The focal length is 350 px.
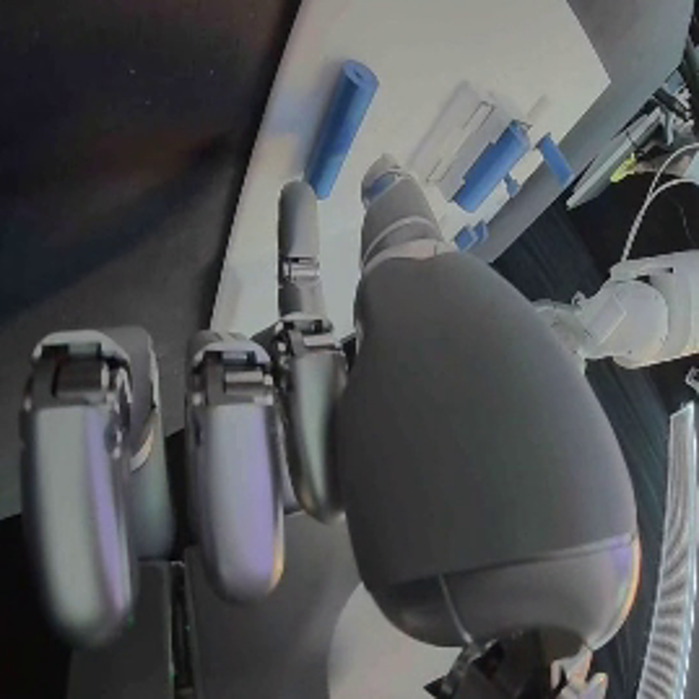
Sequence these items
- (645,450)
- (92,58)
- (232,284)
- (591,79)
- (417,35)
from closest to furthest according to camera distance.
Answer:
(92,58) < (417,35) < (232,284) < (591,79) < (645,450)

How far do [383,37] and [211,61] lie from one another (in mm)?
64

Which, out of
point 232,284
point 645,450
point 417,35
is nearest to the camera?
point 417,35

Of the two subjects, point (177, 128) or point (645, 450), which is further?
point (645, 450)

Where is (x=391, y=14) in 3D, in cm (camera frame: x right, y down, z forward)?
(1.4, -9.6, 10.1)

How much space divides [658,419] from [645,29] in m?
3.094

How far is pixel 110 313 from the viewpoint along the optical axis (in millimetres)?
144

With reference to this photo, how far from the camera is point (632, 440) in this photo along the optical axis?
185.4 centimetres

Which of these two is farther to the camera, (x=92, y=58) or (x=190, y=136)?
(x=190, y=136)

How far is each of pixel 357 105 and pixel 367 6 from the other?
0.094ft

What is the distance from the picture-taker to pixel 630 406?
196.3 cm

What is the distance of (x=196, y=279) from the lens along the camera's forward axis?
168 mm

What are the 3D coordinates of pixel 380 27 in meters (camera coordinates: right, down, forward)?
(0.011, -0.093, 0.104)

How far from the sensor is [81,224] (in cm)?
10.0

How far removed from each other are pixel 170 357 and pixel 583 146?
598mm

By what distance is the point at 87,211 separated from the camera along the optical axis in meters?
0.097

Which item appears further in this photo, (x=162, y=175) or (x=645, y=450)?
(x=645, y=450)

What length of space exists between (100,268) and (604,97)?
0.503 meters

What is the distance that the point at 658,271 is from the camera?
0.339 meters

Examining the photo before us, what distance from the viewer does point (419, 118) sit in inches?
6.37

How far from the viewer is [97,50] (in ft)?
0.202

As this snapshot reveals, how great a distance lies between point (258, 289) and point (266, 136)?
0.343 ft

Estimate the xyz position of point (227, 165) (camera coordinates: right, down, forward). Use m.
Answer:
(-0.048, -0.057, 0.123)
